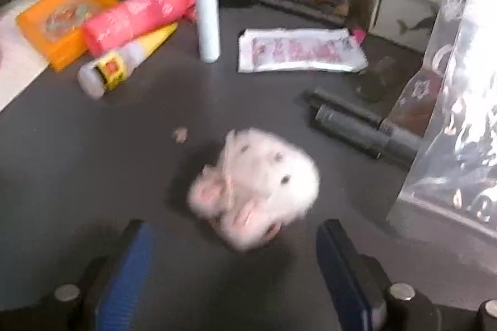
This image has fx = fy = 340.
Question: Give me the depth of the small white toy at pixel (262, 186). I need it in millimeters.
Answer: I'd estimate 131 millimeters.

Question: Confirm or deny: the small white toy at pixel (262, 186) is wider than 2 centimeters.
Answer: Yes

